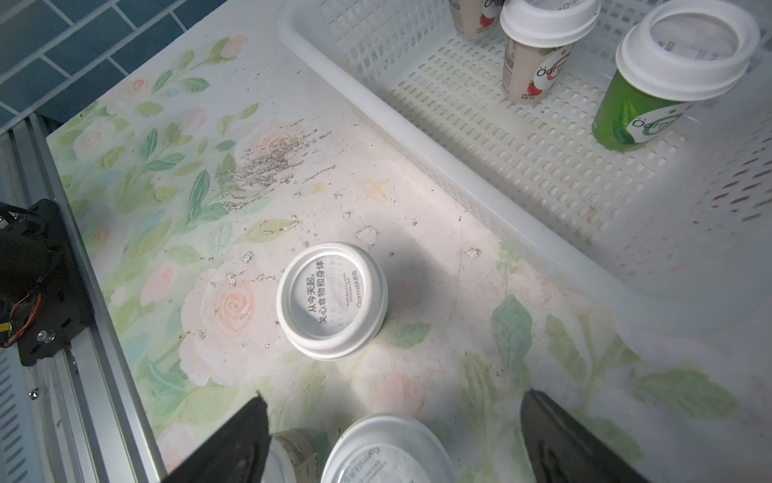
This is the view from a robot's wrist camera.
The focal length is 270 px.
1. Is it wrong to say that the tan yogurt at column 531, row 63 sits right of the green yogurt at column 676, row 45 from the camera's point of view?
Yes.
2. Split the photo with one vertical cut so the green yogurt at column 676, row 45 and the tan yogurt at column 531, row 63 land in different parts: is the green yogurt at column 676, row 45 in the right or left part?
Right.
